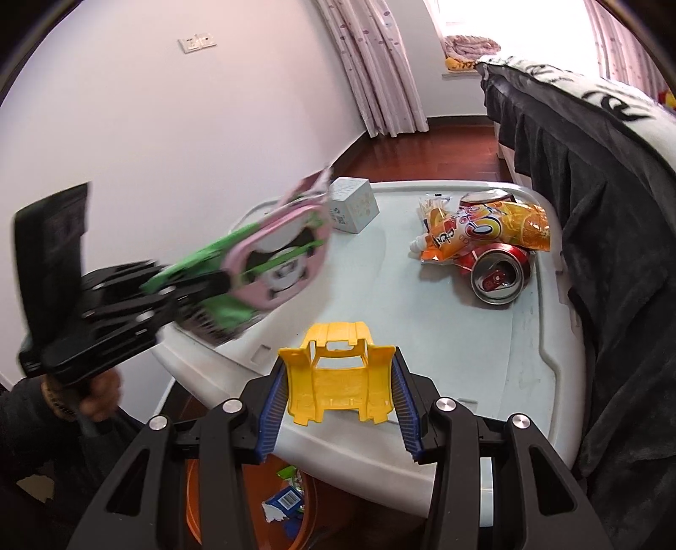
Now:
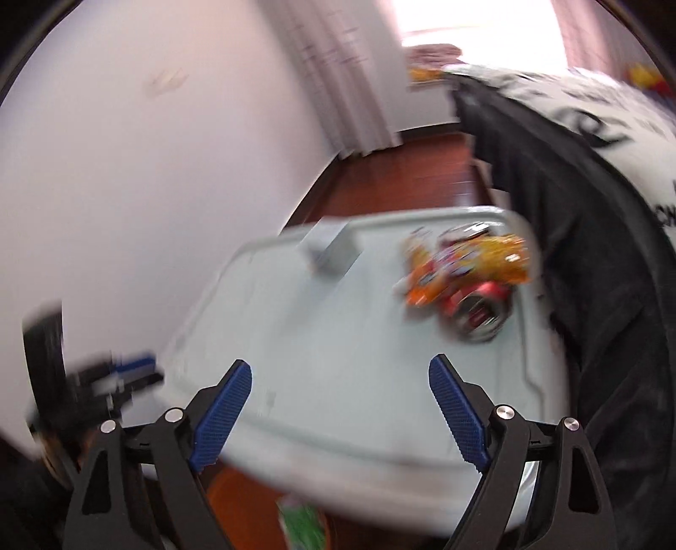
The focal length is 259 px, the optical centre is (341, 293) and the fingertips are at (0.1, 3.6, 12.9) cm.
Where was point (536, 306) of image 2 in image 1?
[555, 280]
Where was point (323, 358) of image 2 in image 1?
[328, 310]
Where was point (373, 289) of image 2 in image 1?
[388, 247]
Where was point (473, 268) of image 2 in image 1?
[493, 229]
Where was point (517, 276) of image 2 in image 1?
[538, 243]
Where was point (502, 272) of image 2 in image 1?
[522, 237]
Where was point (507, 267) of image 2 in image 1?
[528, 233]
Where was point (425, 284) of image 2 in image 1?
[442, 242]
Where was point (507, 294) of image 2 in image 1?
[526, 262]
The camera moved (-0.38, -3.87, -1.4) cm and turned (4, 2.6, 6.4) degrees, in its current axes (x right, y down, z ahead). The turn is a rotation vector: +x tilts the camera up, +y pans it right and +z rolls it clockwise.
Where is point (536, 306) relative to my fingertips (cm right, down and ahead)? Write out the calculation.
Same point in image 1: (555, 280)
Lens distortion: too large to triangulate
Estimated depth ≈ 23.7 cm
Right of the camera ≈ 22.7 cm
Down from the camera ≈ 1.4 cm
Offset = (right, down, depth) - fingertips = (22.7, 1.4, 23.7) - (0.1, 3.6, 12.9) = (22.6, -2.2, 10.8) cm
Between the fingers? no
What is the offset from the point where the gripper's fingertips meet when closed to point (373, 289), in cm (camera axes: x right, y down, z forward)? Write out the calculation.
Same point in image 1: (388, 247)
Lens distortion: small
With the camera's turn undone = (388, 247) rotated by (-4, -2.6, -6.4) degrees = (371, 261)
Shift in y = 261 - 289 = -28 px
Pixels from centre = 261 - 293 = -32 px
Depth = (focal length · move down - pixels from centre · move ahead) / shift = (259 · (-3.87) - (-32) · (-1.4)) / (-28) = (-1002.33 - 44.8) / (-28) = -1047.13 / (-28) = 37.4 cm
Right of the camera = (x - centre x) · depth / focal length = (373 - 341) · 37.4 / 259 = 4.6 cm
Down from the camera = (y - centre y) · depth / focal length = (289 - 293) · 37.4 / 259 = -0.6 cm
Offset = (right, down, depth) - fingertips = (4.6, -0.6, 37.4) - (0.1, 3.6, 12.9) = (4.5, -4.2, 24.5) cm
Between the fingers? no
